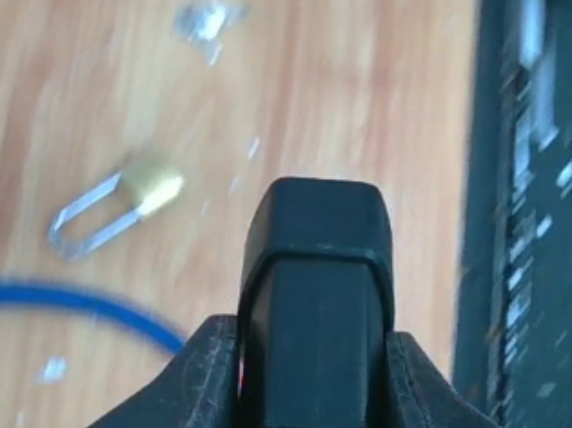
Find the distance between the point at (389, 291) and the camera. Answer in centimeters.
13.0
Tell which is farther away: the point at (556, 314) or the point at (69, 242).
point at (556, 314)
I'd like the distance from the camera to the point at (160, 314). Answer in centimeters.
42.5
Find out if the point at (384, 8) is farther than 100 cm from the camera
no
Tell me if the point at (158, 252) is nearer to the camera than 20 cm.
no
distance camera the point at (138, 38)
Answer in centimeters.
45.9
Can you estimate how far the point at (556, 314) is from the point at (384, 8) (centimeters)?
22.7
